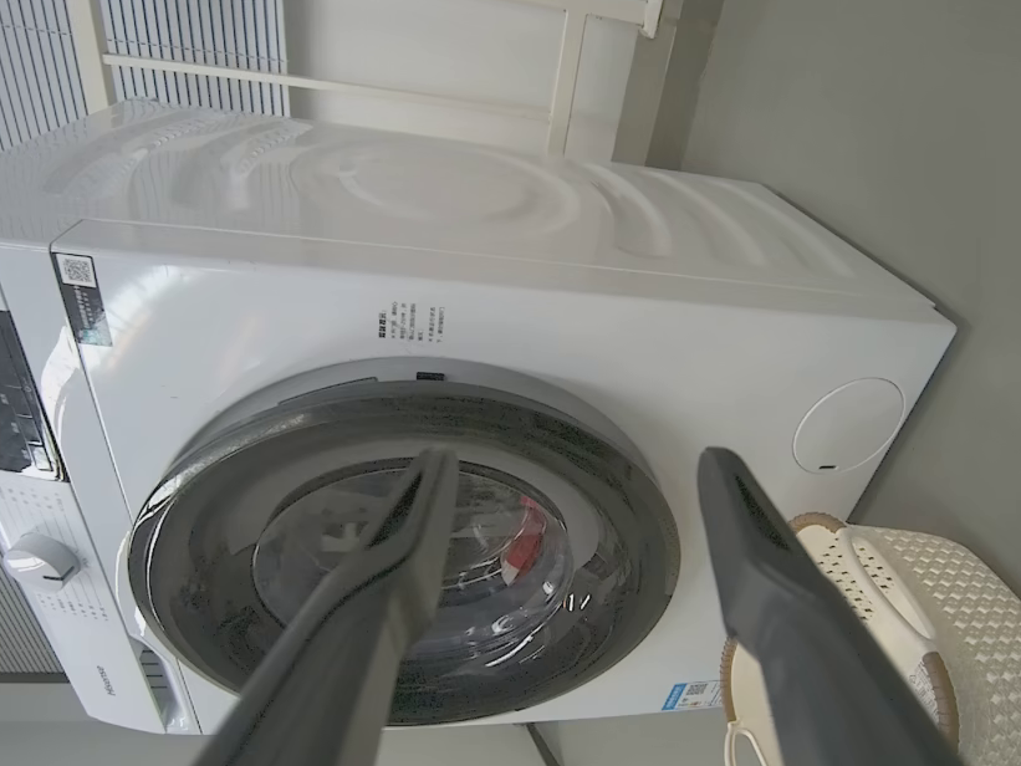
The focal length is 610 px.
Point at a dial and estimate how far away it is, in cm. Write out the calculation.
Location: (44, 560)
Edge pixels: (13, 544), (67, 580)
Apparent size = sqrt((67 - 13)^2 + (580 - 544)^2) = 65 px
Physical size ≈ 5.3 cm
Distance = focal length * physical size / apparent size = 610 * 5.3 / 65 = 49.7 cm
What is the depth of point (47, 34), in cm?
109.2
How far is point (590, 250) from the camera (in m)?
0.523
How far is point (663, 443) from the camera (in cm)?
55.2
